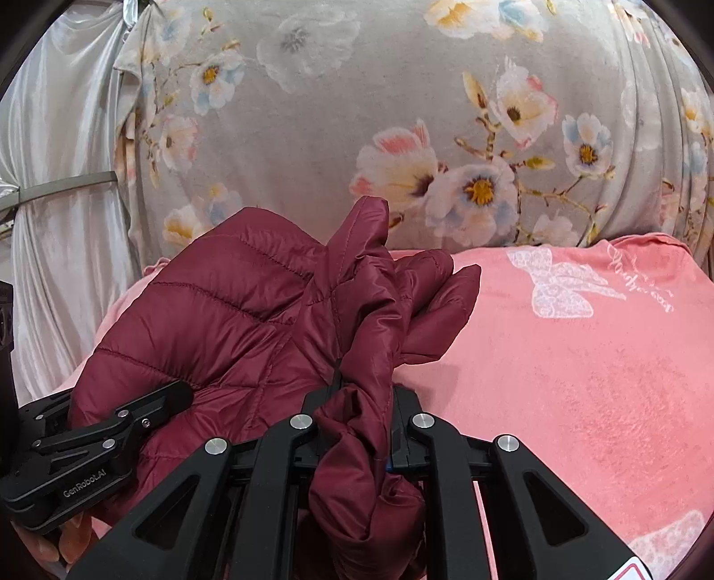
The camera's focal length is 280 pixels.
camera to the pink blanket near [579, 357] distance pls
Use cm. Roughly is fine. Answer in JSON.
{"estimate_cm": 24}
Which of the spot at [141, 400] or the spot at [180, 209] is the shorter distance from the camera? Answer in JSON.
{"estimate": "spot at [141, 400]"}
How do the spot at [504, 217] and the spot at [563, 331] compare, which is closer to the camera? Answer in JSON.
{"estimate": "spot at [563, 331]"}
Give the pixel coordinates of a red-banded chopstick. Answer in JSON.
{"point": null}
